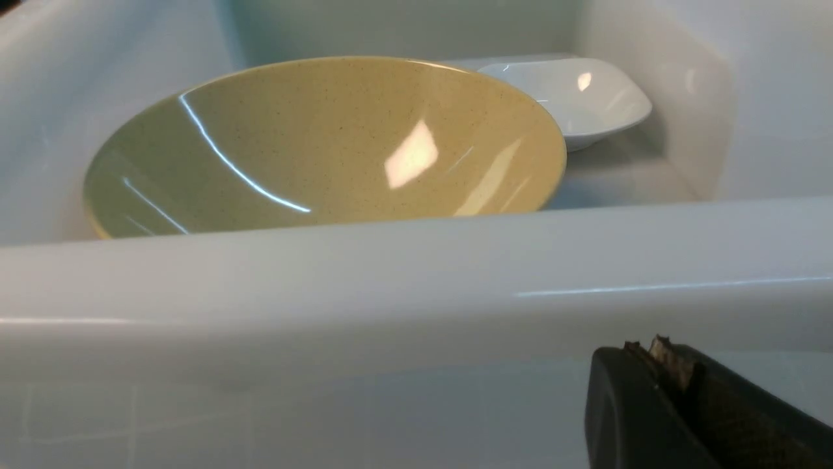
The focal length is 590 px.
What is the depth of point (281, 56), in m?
0.60
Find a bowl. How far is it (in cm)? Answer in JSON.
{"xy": [340, 139], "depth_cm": 38.8}
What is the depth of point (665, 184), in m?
0.42
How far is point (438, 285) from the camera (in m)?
0.13
